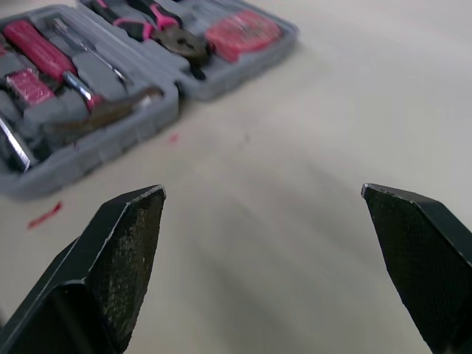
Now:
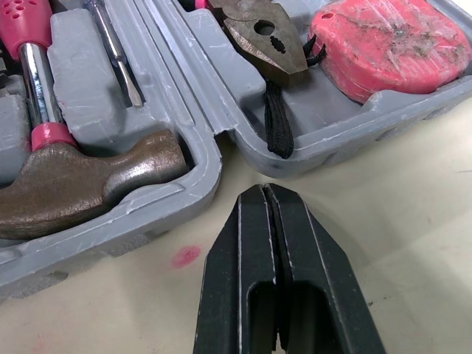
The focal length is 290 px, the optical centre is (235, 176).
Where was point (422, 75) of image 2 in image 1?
[258, 42]
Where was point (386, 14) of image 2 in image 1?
[239, 23]
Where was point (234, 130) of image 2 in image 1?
[179, 78]
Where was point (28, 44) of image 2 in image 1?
[65, 72]
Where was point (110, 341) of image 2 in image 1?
[150, 169]
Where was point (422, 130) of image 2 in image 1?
[270, 68]
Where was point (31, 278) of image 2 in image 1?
[111, 142]
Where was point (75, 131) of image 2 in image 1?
[107, 97]
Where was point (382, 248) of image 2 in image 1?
[260, 112]
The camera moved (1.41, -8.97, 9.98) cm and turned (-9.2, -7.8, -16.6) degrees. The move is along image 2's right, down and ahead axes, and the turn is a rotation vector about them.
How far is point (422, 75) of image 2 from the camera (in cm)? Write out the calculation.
In image 1: (258, 42)
Lens distortion: too large to triangulate
Depth by eye ≈ 10.4 cm
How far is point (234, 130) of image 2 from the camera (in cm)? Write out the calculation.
In image 1: (179, 78)
Lens distortion: small
Corrected for the turn = (179, 78) rotated by (9.2, 7.8, 16.6) degrees = (255, 17)
Shift in y = 17 − 130 = -113 px
Pixels from centre = 17 − 176 = -159 px
Depth = (focal length × move down − pixels from centre × move ahead) / shift = (290 × (-8.97) − (-159) × 9.98) / (-113) = (-2601.3 − (-1586.82)) / (-113) = -1014.48 / (-113) = 9.0 cm
